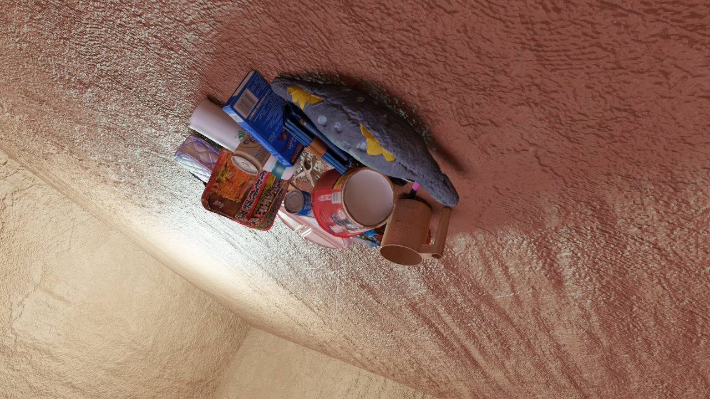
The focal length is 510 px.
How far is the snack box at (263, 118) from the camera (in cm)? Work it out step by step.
Edges: (236, 87), (302, 150)
Actual size ≈ 15.7 cm
Apparent size = sqrt((302 - 236)^2 + (150 - 87)^2) = 91 px
Distance = focal length * actual size / apparent size = 510 * 15.7 / 91 = 88.0 cm
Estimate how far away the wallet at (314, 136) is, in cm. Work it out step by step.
Edges: (283, 109), (346, 170)
Actual size ≈ 14.8 cm
Apparent size = sqrt((346 - 283)^2 + (170 - 109)^2) = 88 px
Distance = focal length * actual size / apparent size = 510 * 14.8 / 88 = 85.8 cm
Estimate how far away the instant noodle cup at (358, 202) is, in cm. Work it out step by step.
Edges: (311, 199), (395, 199)
Actual size ≈ 15.4 cm
Apparent size = 395 - 311 = 84 px
Distance = focal length * actual size / apparent size = 510 * 15.4 / 84 = 93.5 cm
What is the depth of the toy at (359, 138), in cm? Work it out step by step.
Edges: (278, 76), (458, 202)
Actual size ≈ 33.5 cm
Apparent size = sqrt((458 - 278)^2 + (202 - 76)^2) = 220 px
Distance = focal length * actual size / apparent size = 510 * 33.5 / 220 = 77.7 cm
